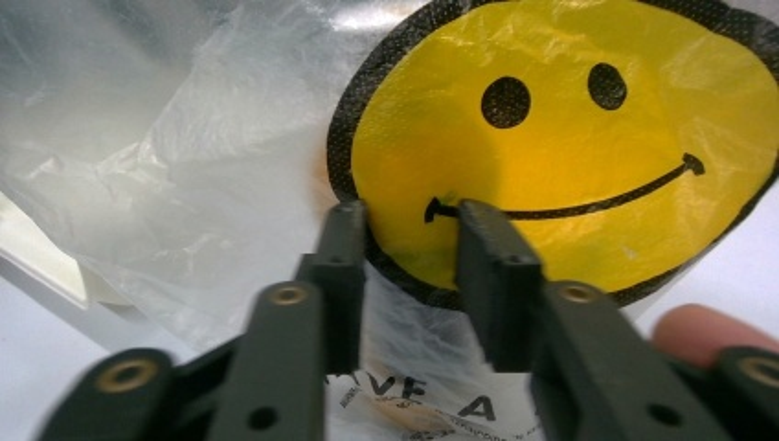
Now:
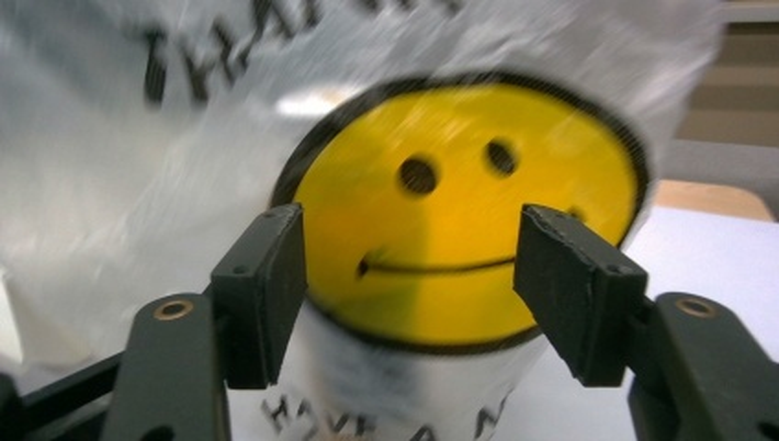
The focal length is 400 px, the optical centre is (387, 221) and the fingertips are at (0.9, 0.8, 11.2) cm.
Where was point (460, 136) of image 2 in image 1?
[558, 59]
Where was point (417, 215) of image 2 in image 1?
[497, 153]
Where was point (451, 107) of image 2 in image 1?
[549, 22]
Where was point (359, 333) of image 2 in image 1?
[413, 290]
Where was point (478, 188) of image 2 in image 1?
[574, 122]
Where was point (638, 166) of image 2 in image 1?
out of view
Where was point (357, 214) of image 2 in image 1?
[425, 150]
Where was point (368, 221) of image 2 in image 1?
[438, 159]
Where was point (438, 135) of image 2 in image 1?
[530, 57]
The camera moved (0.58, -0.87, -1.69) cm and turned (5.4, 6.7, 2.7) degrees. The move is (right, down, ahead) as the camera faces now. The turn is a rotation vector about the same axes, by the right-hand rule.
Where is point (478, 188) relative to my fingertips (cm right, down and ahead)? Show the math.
Same point in image 1: (574, 122)
Lens distortion: small
With the camera's turn undone = (574, 122) rotated by (-5.4, -6.7, -2.7) degrees = (513, 158)
Disparity in x = 513 − 478 = 35 px
Pixels from centre = 513 − 387 = 126 px
Depth = (focal length × move right − pixels from centre × move ahead) ÷ disparity = (400 × 0.58 − 126 × (-1.69)) ÷ 35 = (232 − (-212.94)) ÷ 35 = 444.94 ÷ 35 = 12.7 cm
Right of the camera = (x − centre x) × depth ÷ focal length = (478 − 387) × 12.7 ÷ 400 = 2.9 cm
Down from the camera = (y − centre y) × depth ÷ focal length = (188 − 221) × 12.7 ÷ 400 = -1.0 cm
From the fingertips = (right, down, depth) − fingertips = (2.9, -1.0, 12.7) − (0.9, 0.8, 11.2) = (2.0, -1.8, 1.5) cm
If I closed now, would that point be between the fingertips? no
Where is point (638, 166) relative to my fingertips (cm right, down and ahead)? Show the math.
Same point in image 1: out of view, so can't triangulate
Depth by eye ≈ 12.8 cm
Right of the camera = (x − centre x) × depth ÷ focal length = (638 − 387) × 12.8 ÷ 400 = 8.0 cm
Down from the camera = (y − centre y) × depth ÷ focal length = (166 − 221) × 12.8 ÷ 400 = -1.8 cm
From the fingertips = (right, down, depth) − fingertips = (8.0, -1.8, 12.8) − (0.9, 0.8, 11.2) = (7.1, -2.6, 1.6) cm
If I closed now, would that point be between the fingertips? no
